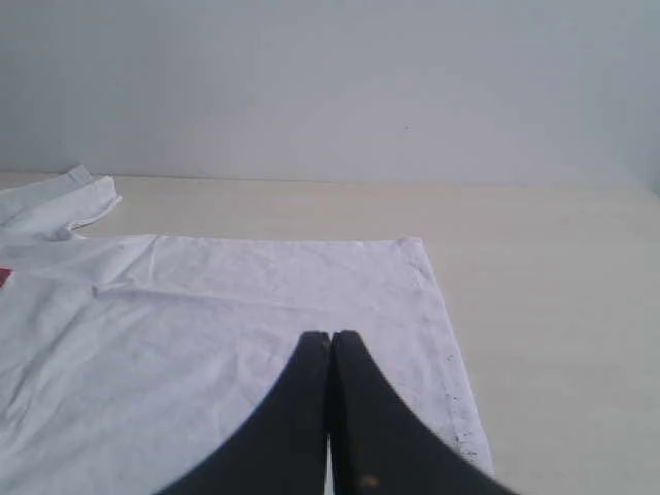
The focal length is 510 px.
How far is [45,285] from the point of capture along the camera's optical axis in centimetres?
45.3

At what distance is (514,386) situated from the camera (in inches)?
14.82

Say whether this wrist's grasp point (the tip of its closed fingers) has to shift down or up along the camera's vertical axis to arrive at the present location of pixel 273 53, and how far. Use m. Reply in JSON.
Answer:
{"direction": "up", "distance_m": 0.240}

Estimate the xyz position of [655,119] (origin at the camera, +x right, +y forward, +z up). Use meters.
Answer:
(0.406, 0.638, 0.135)

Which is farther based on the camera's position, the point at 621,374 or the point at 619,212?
the point at 619,212

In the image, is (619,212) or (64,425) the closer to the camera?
(64,425)

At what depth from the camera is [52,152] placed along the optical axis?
0.69m

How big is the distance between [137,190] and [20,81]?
193 mm

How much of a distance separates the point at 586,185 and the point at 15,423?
684mm

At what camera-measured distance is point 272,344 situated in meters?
0.41

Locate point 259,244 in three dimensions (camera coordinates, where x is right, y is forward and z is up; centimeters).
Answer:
(-7.4, 54.3, -1.8)

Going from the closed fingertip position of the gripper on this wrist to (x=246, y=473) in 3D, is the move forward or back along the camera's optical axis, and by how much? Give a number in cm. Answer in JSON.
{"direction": "back", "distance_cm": 5.6}

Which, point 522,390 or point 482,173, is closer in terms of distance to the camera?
point 522,390

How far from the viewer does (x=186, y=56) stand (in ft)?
2.01

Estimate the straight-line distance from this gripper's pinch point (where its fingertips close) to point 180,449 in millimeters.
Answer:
246

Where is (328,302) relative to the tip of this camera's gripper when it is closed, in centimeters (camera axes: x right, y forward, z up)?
(0.1, 33.6, -3.5)

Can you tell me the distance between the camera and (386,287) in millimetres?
481

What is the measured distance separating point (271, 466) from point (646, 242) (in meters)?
0.62

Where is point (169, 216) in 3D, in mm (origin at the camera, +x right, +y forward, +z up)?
(-185, 596, 14)

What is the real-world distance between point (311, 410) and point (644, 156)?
0.73 m

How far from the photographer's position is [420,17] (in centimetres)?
57.7

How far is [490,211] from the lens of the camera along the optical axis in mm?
625

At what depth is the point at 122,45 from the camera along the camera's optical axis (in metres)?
0.61

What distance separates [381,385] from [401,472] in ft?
0.09

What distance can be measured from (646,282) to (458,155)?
0.27 m
